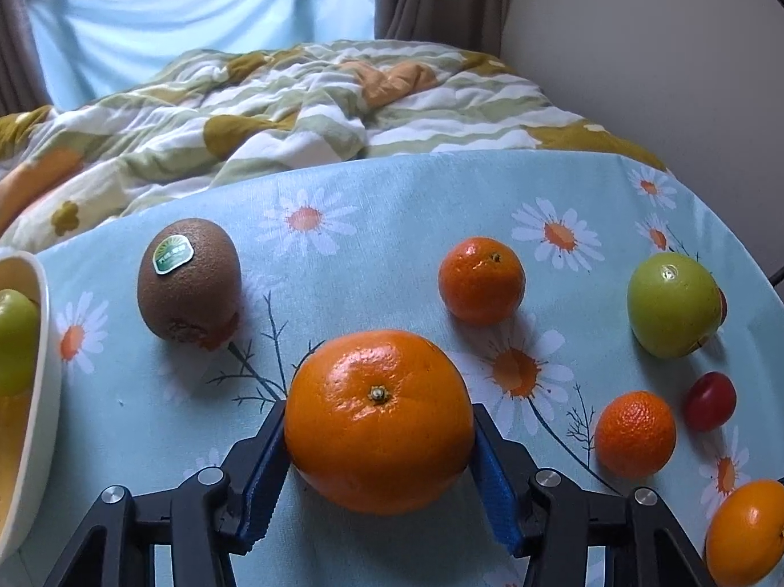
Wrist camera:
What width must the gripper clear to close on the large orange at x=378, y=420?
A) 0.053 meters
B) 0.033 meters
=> A)
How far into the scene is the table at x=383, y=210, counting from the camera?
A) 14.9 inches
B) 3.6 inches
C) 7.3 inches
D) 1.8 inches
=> C)
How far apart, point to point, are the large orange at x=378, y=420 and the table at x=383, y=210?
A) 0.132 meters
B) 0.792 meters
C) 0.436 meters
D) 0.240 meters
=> A)
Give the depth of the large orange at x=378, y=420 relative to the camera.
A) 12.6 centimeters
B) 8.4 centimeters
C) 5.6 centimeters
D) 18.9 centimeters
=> B)
